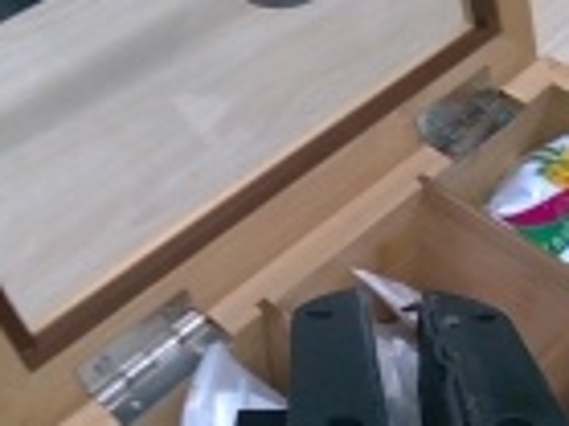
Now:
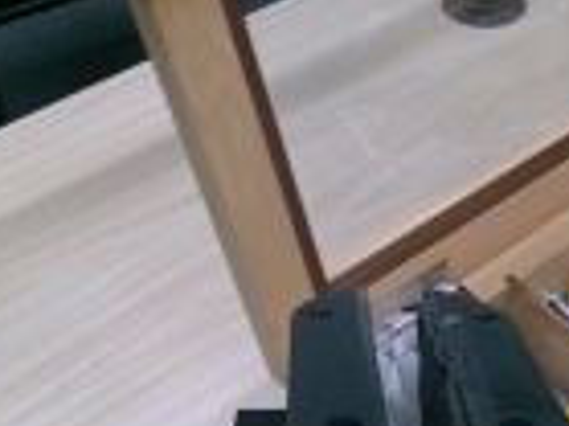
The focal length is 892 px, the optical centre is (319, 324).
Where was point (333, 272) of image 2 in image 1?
[40, 322]
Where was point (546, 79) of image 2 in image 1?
[290, 72]
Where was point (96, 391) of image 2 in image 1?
out of view
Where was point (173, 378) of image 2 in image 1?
out of view
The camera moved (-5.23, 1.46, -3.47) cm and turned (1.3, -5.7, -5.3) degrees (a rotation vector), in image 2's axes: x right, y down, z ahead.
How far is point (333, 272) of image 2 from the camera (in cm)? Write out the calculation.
In image 1: (40, 322)
Lens distortion: small
Without the rotation = (40, 322) rotated by (-1.3, 5.7, 5.3) degrees = (135, 321)
Shift in x = 135 - 333 = -198 px
Pixels from centre = 135 - 319 = -184 px
Depth = (focal length * move right - pixels from centre * move ahead) / shift = (892 * (-5.23) - (-184) * (-3.47)) / (-198) = (-4665.16 - 638.48) / (-198) = -5303.64 / (-198) = 26.8 cm
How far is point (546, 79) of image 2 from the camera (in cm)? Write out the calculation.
In image 1: (290, 72)
Lens distortion: small
Without the rotation = (290, 72) rotated by (-1.3, 5.7, 5.3) degrees = (401, 95)
Shift in x = 401 - 546 = -145 px
Pixels from centre = 401 - 319 = 82 px
Depth = (focal length * move right - pixels from centre * move ahead) / shift = (892 * (-5.23) - 82 * (-3.47)) / (-145) = (-4665.16 - (-284.54)) / (-145) = -4380.62 / (-145) = 30.2 cm
